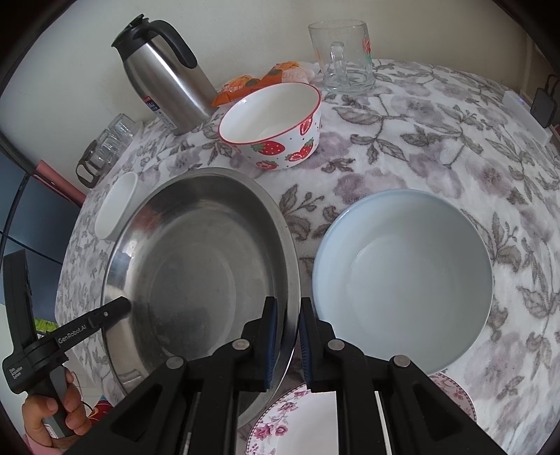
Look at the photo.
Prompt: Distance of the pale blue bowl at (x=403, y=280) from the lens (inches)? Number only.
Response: 5.3

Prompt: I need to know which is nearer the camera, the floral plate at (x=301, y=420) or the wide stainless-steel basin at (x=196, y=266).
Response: floral plate

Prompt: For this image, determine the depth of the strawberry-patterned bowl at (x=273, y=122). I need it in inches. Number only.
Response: 10.1

